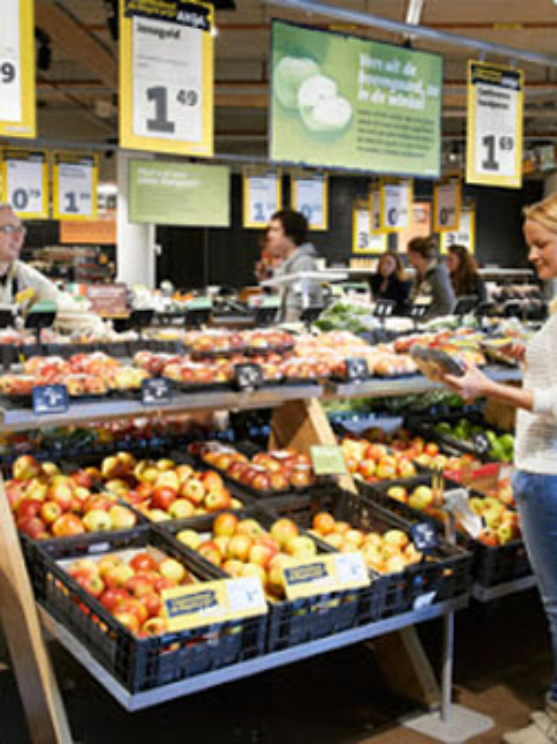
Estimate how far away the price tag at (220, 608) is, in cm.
255.9
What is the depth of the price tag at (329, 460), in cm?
352.0
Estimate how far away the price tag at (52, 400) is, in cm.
282.8
